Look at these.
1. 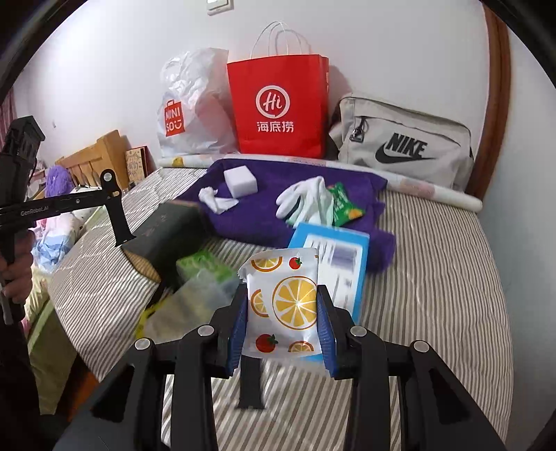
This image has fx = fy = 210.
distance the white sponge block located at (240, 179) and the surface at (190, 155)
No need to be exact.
0.24 m
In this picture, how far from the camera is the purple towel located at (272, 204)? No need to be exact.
0.38 m
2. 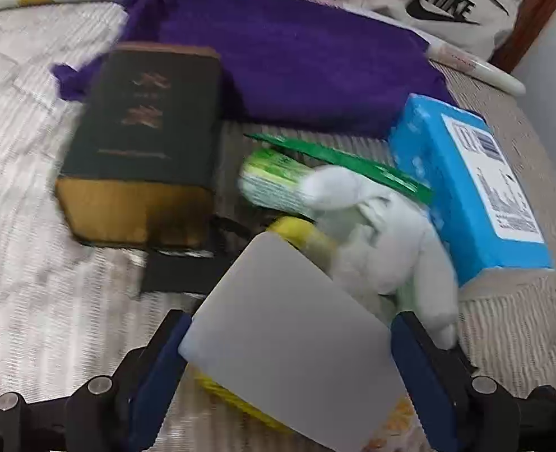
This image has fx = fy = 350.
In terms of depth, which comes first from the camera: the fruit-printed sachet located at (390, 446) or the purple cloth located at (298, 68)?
the fruit-printed sachet
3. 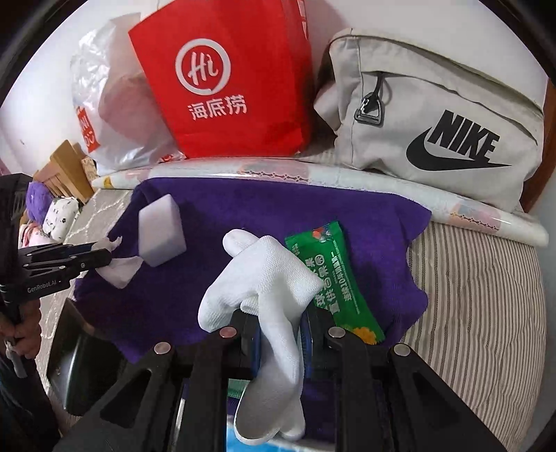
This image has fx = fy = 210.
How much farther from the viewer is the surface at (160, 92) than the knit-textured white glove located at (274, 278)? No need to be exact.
0.12 m
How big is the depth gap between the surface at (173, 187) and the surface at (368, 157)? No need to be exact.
0.04 m
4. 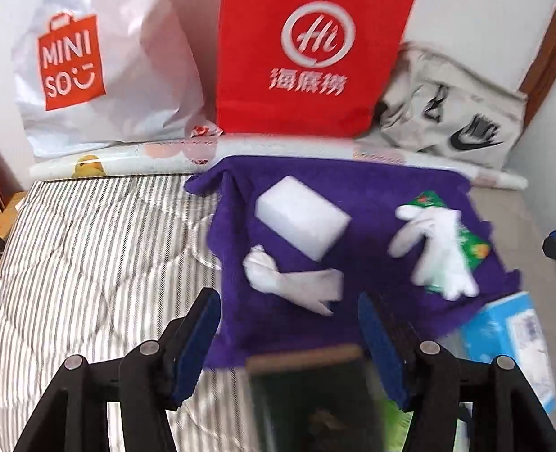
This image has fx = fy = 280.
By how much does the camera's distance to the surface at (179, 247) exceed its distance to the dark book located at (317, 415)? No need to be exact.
0.12 m
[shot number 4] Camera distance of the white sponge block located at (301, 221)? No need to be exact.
0.26 m
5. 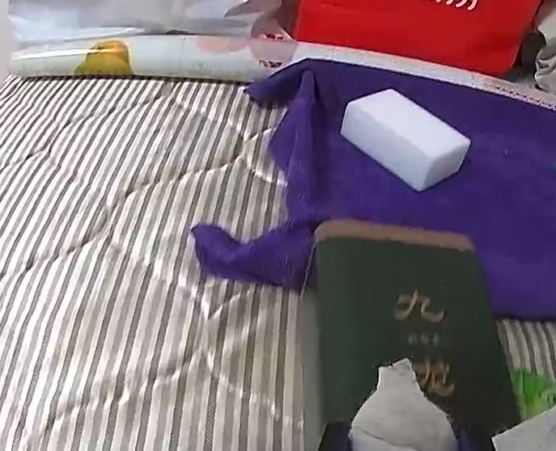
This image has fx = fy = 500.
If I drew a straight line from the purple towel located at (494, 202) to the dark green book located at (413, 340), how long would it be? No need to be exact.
0.20 m
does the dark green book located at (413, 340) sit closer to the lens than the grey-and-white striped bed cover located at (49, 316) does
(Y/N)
Y
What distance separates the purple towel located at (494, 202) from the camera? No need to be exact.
0.34 m
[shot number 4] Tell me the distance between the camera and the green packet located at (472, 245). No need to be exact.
0.29 m
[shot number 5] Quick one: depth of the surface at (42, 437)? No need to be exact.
0.20 m
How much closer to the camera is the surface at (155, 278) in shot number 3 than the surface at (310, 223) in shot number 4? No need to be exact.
0.05 m
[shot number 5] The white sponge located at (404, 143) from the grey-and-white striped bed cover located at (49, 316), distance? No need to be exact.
0.25 m
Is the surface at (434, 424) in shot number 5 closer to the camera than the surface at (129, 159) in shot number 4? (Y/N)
Y
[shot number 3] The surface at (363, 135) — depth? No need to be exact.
0.20 m
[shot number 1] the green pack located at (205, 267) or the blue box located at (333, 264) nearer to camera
the blue box
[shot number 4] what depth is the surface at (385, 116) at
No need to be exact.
0.41 m
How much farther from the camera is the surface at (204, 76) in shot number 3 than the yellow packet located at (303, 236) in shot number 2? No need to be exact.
0.03 m
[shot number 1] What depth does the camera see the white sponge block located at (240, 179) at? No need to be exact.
0.40 m
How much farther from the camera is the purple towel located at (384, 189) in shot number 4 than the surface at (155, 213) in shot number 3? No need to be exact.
0.11 m
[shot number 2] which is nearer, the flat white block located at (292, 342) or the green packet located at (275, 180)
the flat white block
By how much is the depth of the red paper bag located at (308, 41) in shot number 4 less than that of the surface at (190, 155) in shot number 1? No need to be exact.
0.26 m
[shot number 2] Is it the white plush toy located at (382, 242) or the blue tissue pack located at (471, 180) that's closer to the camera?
the white plush toy
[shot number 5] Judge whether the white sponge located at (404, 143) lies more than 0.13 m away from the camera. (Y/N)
Y
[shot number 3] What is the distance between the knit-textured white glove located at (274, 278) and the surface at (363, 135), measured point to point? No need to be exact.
0.19 m
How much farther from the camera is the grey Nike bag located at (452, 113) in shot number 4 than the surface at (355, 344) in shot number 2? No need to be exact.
0.23 m
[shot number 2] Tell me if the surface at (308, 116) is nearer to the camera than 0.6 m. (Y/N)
Y
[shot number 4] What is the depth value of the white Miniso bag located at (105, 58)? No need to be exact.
0.19 m
